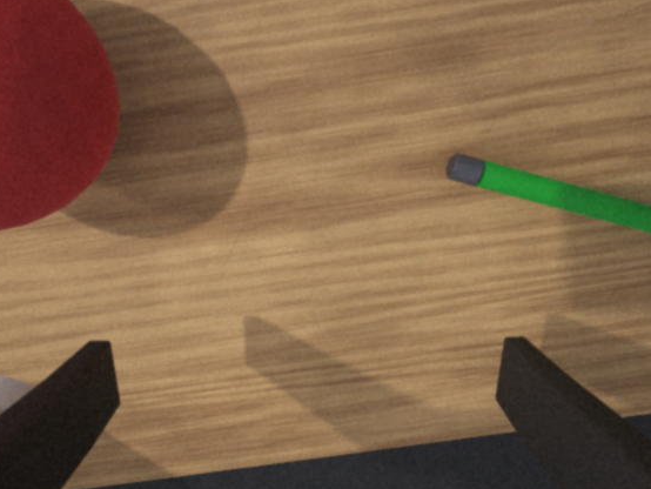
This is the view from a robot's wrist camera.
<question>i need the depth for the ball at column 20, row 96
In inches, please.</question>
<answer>3.3 inches.</answer>
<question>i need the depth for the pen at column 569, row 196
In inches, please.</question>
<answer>5.6 inches.</answer>
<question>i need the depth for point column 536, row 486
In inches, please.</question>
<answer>7.6 inches.</answer>
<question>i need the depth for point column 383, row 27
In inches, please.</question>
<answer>5.3 inches.</answer>
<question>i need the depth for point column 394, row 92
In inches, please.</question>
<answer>5.5 inches.</answer>
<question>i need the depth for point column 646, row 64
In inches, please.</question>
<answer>5.5 inches.</answer>
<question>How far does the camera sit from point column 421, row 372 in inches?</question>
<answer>6.8 inches.</answer>
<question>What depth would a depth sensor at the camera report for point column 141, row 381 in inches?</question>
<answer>6.8 inches.</answer>
